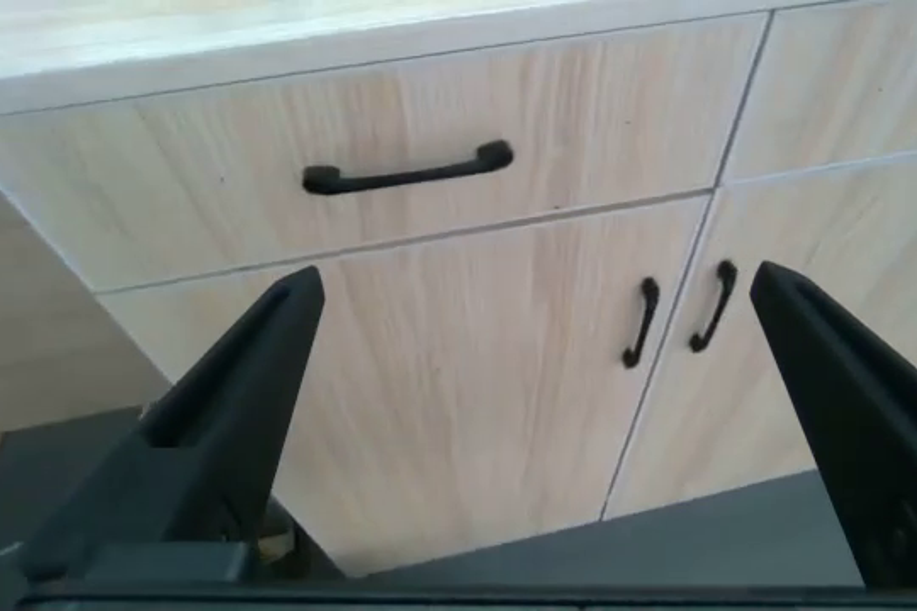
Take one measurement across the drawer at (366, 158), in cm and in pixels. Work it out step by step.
True size ≈ 43.9 cm
Endpoints: (21, 208), (737, 106)
Apparent size = sqrt((737 - 21)^2 + (208 - 106)^2) = 723 px
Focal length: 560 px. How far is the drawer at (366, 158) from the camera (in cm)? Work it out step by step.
Distance from the camera = focal length * true size / apparent size = 560 * 43.9 / 723 = 34.0 cm
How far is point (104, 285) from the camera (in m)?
0.363
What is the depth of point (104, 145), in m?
0.287
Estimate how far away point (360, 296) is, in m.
0.438
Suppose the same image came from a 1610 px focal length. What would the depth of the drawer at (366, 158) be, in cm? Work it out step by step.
Distance from the camera = focal length * true size / apparent size = 1610 * 43.9 / 723 = 97.8 cm
